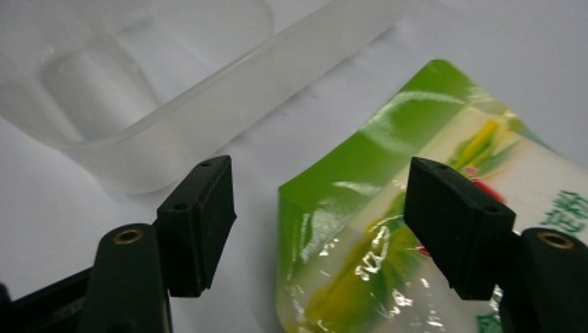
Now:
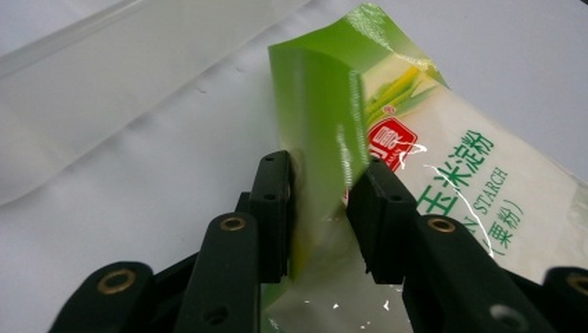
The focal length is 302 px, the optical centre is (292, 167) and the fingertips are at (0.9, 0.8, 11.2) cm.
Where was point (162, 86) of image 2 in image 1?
[256, 112]
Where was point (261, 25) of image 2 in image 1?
[335, 60]
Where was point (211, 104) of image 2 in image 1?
[292, 124]
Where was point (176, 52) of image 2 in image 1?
[267, 86]
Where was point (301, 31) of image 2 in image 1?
[370, 62]
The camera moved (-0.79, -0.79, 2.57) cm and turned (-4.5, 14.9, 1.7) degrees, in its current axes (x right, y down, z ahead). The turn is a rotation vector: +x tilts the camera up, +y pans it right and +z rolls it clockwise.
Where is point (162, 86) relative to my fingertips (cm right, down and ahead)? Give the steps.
Match in image 1: (256, 112)
Lens distortion: small
With the camera's turn undone = (256, 112) rotated by (4.5, -14.9, -1.7) degrees = (168, 85)
Parallax in x = 168 − 162 = 6 px, too small to triangulate
Estimated depth ≈ 12.2 cm
Right of the camera = (x − centre x) × depth / focal length = (162 − 292) × 12.2 / 302 = -5.3 cm
Down from the camera = (y − centre y) × depth / focal length = (86 − 167) × 12.2 / 302 = -3.3 cm
Offset = (right, down, depth) − fingertips = (-5.3, -3.3, 12.2) − (0.9, 0.8, 11.2) = (-6.2, -4.1, 1.0) cm
Between the fingers? no
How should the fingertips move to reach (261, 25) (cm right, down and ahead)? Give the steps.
Match in image 1: (335, 60)
Lens distortion: small, but the point shifts too little to triangulate reliably
Estimated depth ≈ 15.4 cm
Right of the camera = (x − centre x) × depth / focal length = (261 − 292) × 15.4 / 302 = -1.6 cm
Down from the camera = (y − centre y) × depth / focal length = (25 − 167) × 15.4 / 302 = -7.2 cm
Offset = (right, down, depth) − fingertips = (-1.6, -7.2, 15.4) − (0.9, 0.8, 11.2) = (-2.5, -8.0, 4.2) cm
Between the fingers? no
